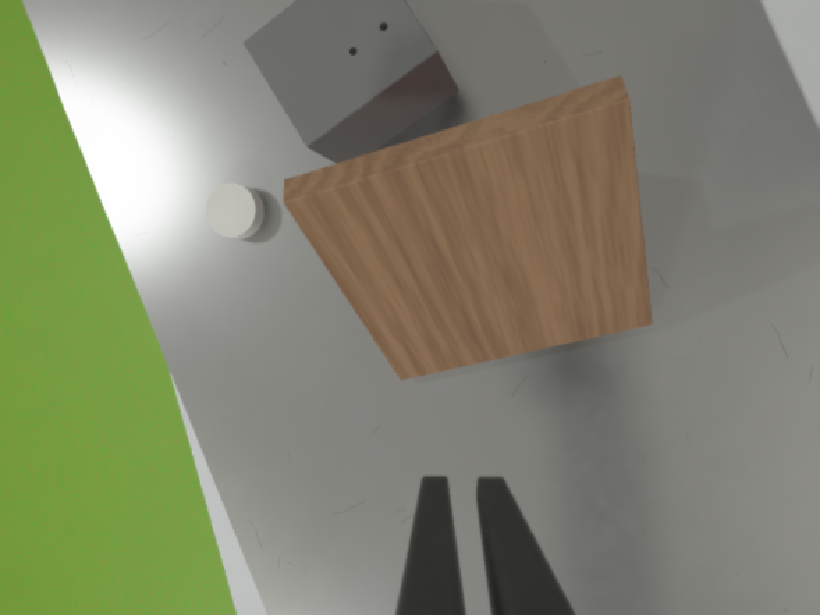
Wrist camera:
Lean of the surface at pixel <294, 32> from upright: 90°
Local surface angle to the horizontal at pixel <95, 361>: 0°
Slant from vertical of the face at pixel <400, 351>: 36°
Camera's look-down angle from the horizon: 78°
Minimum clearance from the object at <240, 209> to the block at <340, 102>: 6 cm
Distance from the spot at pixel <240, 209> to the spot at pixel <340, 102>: 11 cm
